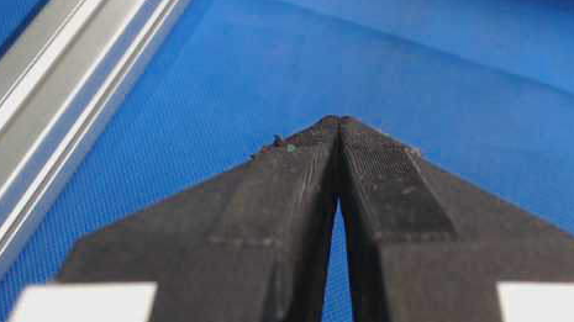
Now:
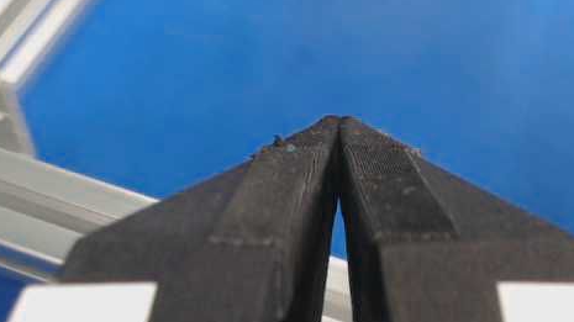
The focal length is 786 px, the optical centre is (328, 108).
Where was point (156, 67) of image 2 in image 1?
out of view
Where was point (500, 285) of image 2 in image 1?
on the gripper
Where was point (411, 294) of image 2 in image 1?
on the gripper
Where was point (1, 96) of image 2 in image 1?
out of view
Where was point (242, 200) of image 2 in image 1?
on the gripper
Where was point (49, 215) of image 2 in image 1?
out of view
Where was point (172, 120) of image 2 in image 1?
out of view
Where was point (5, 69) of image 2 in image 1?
out of view
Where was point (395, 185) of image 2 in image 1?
on the gripper
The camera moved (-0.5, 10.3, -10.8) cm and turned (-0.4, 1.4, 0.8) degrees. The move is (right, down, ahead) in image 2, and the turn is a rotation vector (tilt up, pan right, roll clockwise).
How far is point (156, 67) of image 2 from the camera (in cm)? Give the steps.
Same point in image 1: out of view, so can't triangulate
Estimated depth ≈ 30.0 cm
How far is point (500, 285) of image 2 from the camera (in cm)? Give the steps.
Same point in image 1: it moves with the camera, so can't triangulate
Estimated depth ≈ 6.9 cm
